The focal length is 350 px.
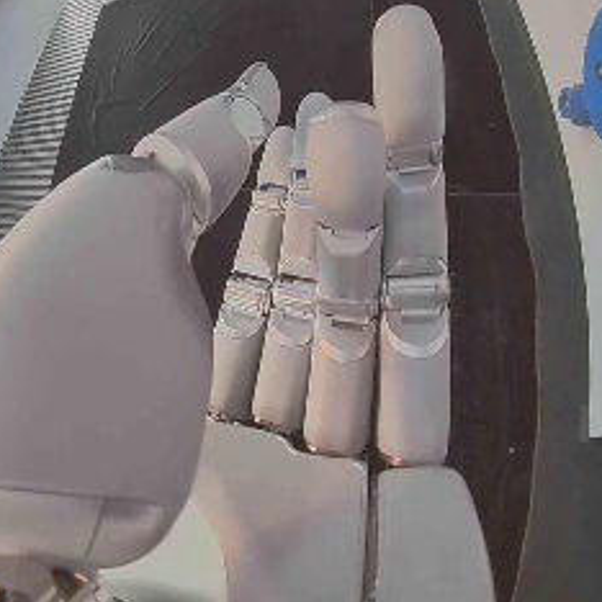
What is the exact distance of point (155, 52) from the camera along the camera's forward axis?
0.917m

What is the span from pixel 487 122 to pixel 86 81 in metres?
1.242

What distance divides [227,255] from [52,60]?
3.759ft

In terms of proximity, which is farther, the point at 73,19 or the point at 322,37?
the point at 73,19

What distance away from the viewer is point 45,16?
1126 mm

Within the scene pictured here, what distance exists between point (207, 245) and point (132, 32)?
770mm

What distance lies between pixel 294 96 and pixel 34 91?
3.683ft

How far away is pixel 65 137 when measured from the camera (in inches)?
36.14

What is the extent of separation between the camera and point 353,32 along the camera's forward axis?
811 millimetres

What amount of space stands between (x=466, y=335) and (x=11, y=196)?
1431 mm

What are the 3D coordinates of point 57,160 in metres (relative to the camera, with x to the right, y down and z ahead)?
(-0.780, -0.355, 0.905)

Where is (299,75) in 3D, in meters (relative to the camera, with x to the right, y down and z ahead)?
(0.017, -0.447, 0.817)

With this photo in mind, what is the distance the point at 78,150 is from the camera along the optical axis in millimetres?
894

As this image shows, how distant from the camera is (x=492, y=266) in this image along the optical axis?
718 mm

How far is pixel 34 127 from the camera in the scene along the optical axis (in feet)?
3.222

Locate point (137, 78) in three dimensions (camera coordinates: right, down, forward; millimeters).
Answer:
(-488, -556, 908)

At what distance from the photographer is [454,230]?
2.413 feet

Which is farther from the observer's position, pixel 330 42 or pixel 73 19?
pixel 73 19

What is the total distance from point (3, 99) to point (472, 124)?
1.800 m

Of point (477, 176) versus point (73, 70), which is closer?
point (477, 176)

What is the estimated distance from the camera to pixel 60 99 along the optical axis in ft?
3.217
